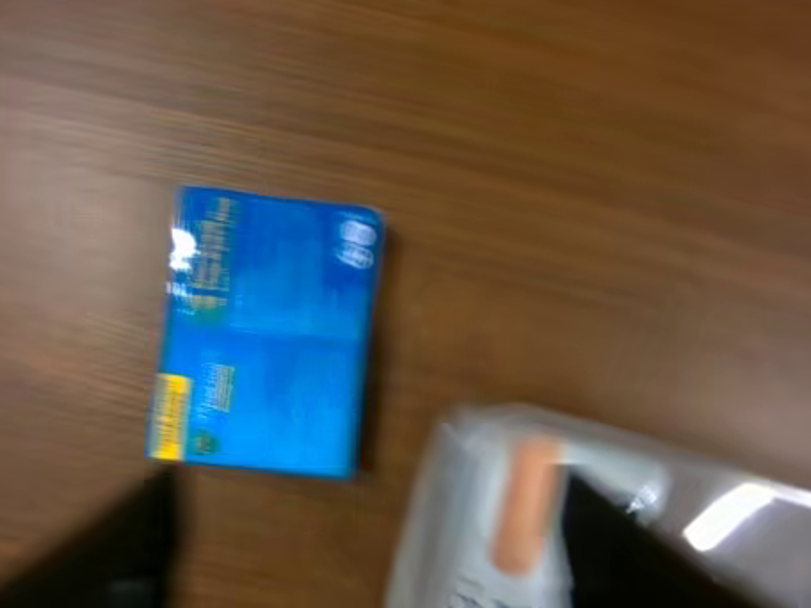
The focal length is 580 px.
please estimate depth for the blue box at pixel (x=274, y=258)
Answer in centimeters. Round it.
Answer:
~23 centimeters
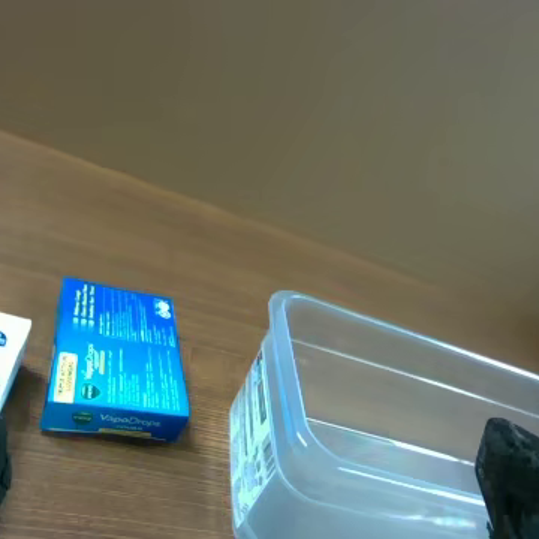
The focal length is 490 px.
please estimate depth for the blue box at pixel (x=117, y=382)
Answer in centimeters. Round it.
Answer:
~28 centimeters
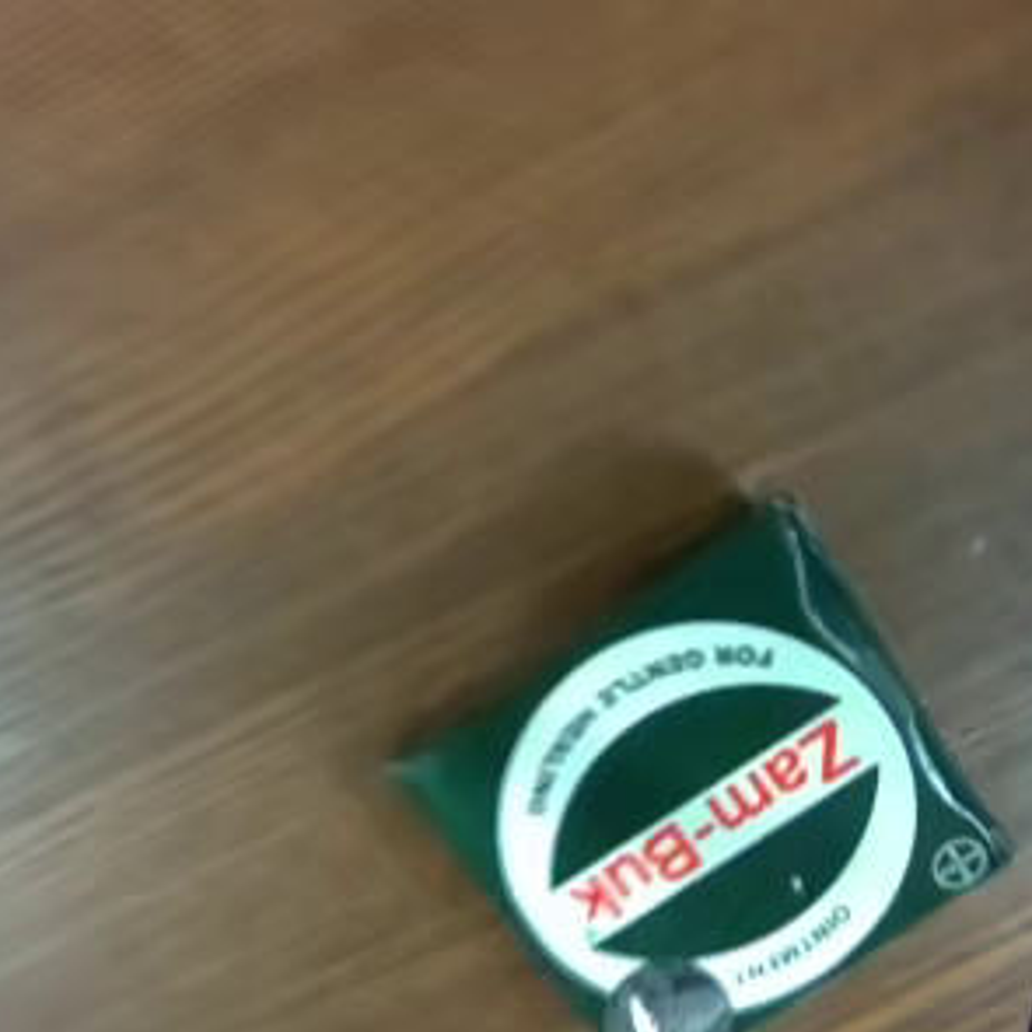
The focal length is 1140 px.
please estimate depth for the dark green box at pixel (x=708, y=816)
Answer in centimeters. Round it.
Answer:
~15 centimeters
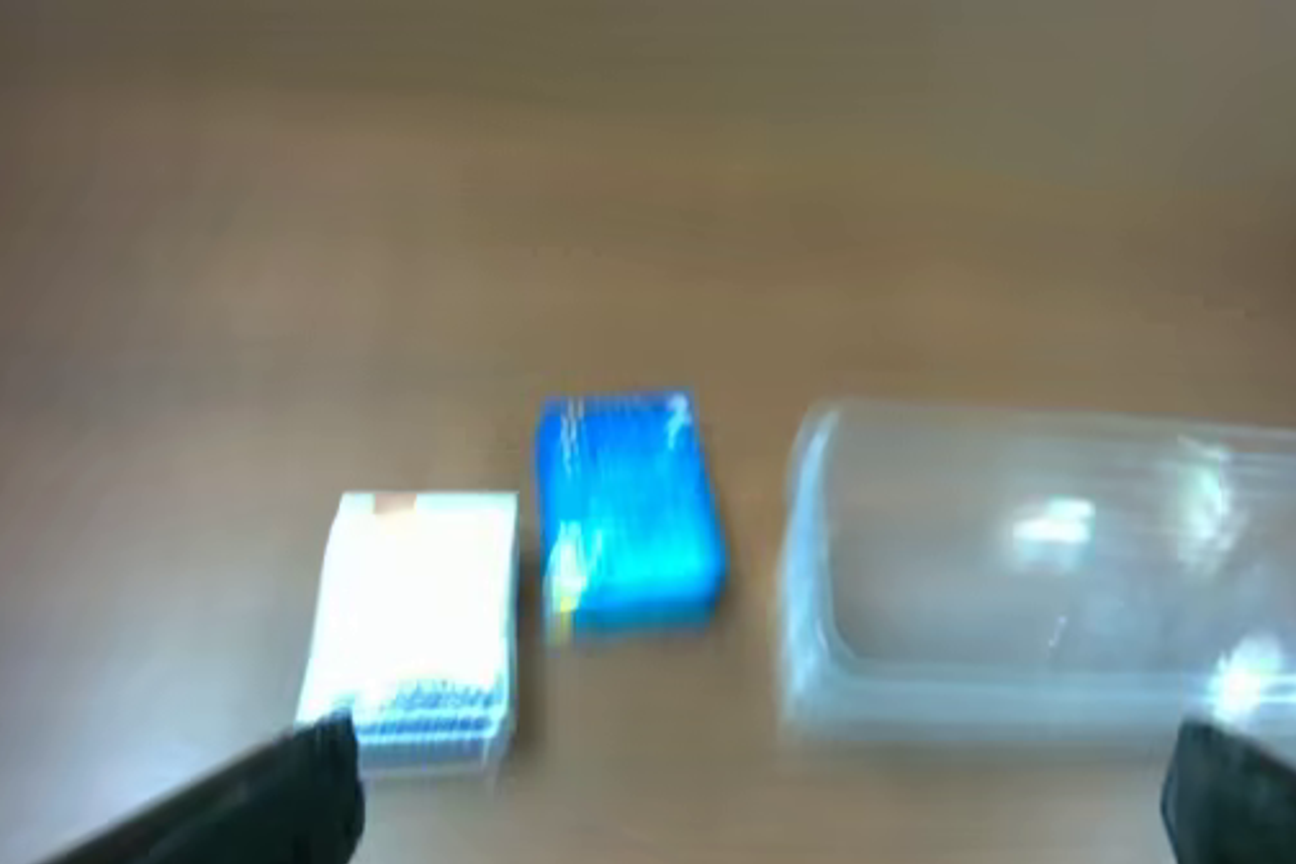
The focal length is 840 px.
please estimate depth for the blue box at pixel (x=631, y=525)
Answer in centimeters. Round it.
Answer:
~41 centimeters
